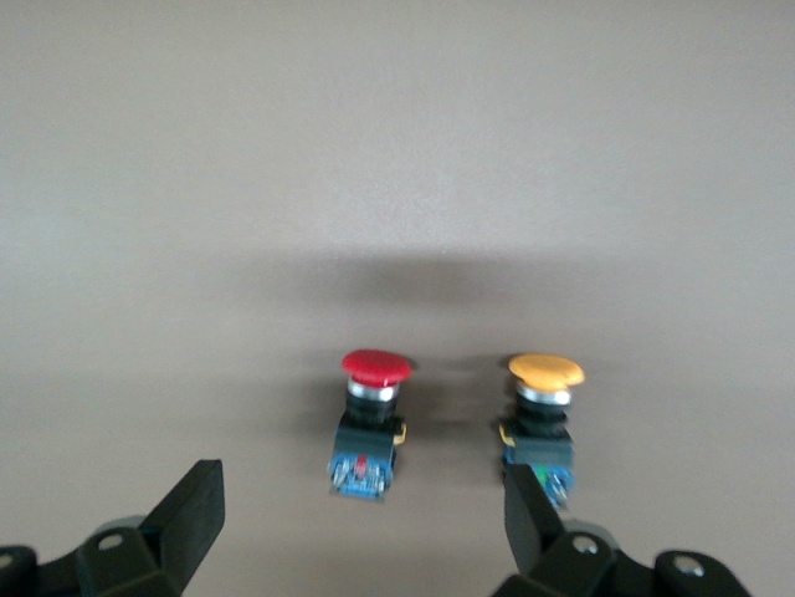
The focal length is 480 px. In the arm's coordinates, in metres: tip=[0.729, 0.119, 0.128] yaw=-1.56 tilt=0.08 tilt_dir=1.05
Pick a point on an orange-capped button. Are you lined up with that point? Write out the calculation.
Orange-capped button: at (543, 409)
Where the gripper would land: (391, 396)
Offset right in the picture ≈ 0.082 m
Offset up in the picture ≈ -0.008 m
Picture right, in the arm's axes = (cos(yaw), sin(yaw)) = (cos(-1.56), sin(-1.56)) = (0.011, -1.000)
Picture up, in the arm's axes = (-sin(yaw), cos(yaw)) = (1.000, 0.011)
Move = offset right × picture right + offset up × picture up = 0.082 × (0.011, -1.000) + (-0.008) × (1.000, 0.011) = (-0.007, -0.082) m
New position = tip + move = (0.729, 0.119) + (-0.007, -0.082) = (0.722, 0.037) m
Distance to move = √((-0.007)² + (-0.082)²) = 0.082 m
Lined up (within 0.02 m)? 0.082 ≥ 0.02, so no
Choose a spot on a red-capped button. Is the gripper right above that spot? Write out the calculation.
Red-capped button: at (374, 417)
Where the gripper would land: (391, 396)
Offset right in the picture ≈ -0.010 m
Offset up in the picture ≈ -0.012 m
Picture right, in the arm's axes = (cos(yaw), sin(yaw)) = (cos(-1.56), sin(-1.56)) = (0.011, -1.000)
Picture up, in the arm's axes = (-sin(yaw), cos(yaw)) = (1.000, 0.011)
Move = offset right × picture right + offset up × picture up = -0.010 × (0.011, -1.000) + (-0.012) × (1.000, 0.011) = (-0.012, 0.010) m
New position = tip + move = (0.729, 0.119) + (-0.012, 0.010) = (0.717, 0.129) m
Distance to move = √((-0.012)² + 0.010²) = 0.016 m
Lined up (within 0.02 m)? 0.016 < 0.02, so yes
